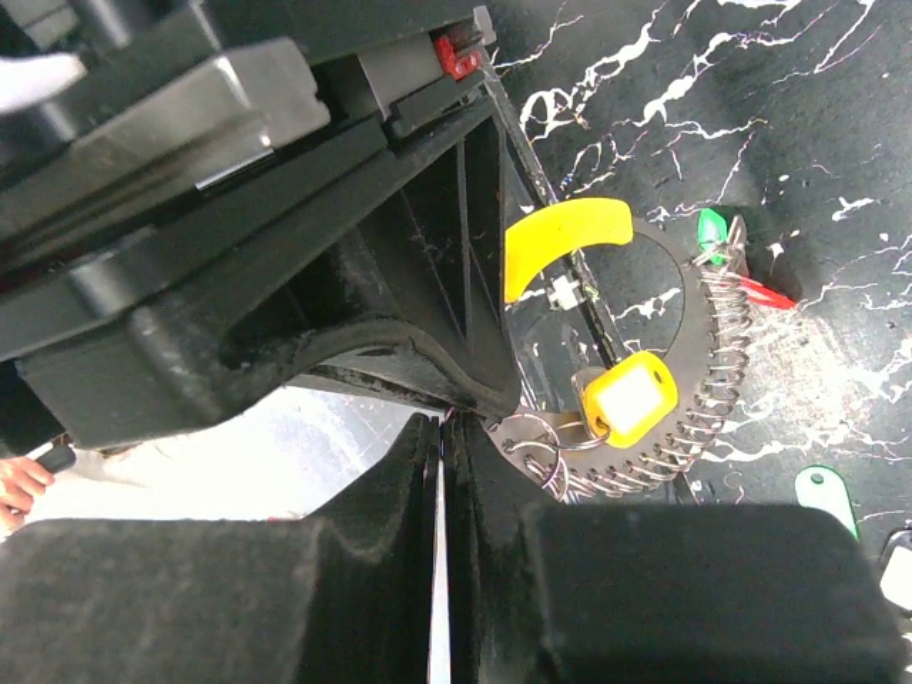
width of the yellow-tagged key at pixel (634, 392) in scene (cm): 2.5
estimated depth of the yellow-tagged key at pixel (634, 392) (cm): 18.2
